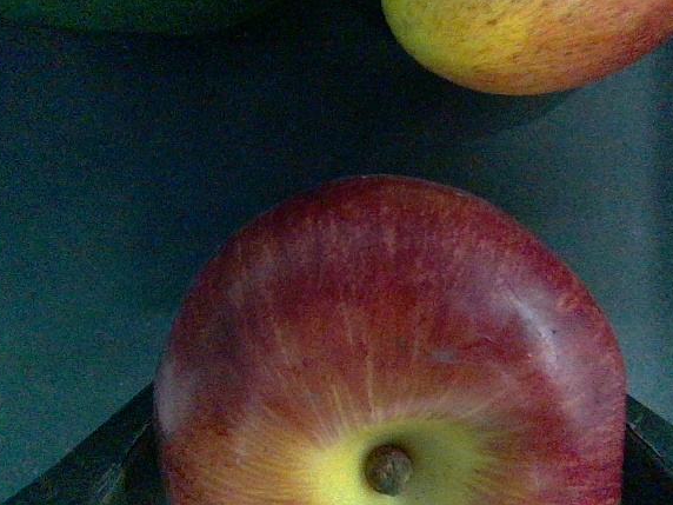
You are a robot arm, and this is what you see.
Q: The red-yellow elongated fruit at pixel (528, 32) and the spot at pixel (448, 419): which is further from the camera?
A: the red-yellow elongated fruit at pixel (528, 32)
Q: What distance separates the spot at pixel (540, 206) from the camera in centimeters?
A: 13.4 centimeters
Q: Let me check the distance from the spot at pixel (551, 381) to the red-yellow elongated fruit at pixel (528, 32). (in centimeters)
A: 6.1 centimeters
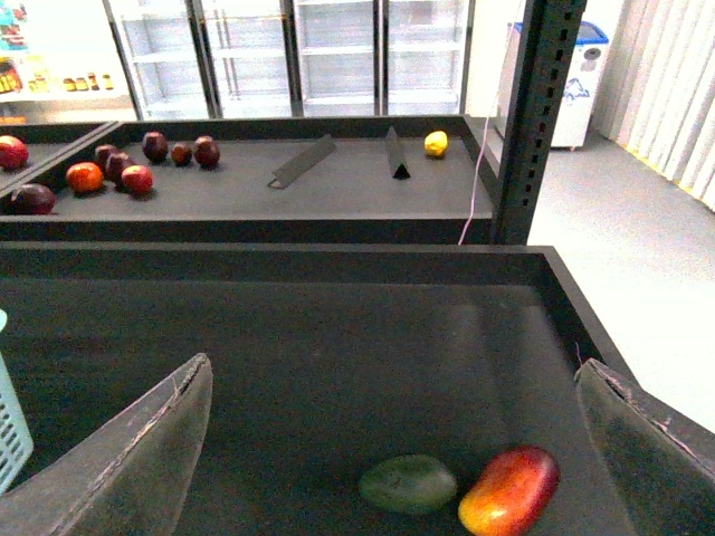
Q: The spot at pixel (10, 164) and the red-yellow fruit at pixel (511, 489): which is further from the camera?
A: the spot at pixel (10, 164)
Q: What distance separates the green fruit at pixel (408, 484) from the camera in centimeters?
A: 44.1 centimeters
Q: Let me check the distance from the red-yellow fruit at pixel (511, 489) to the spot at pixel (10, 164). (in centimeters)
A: 160.3 centimeters
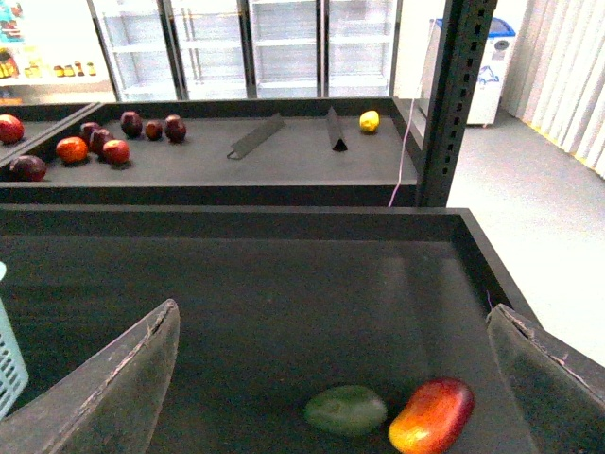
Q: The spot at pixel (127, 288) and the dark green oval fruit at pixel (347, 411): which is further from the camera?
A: the spot at pixel (127, 288)
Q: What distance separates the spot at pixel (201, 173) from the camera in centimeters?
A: 109.7 centimeters
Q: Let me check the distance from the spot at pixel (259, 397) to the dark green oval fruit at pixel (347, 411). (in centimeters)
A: 13.0 centimeters
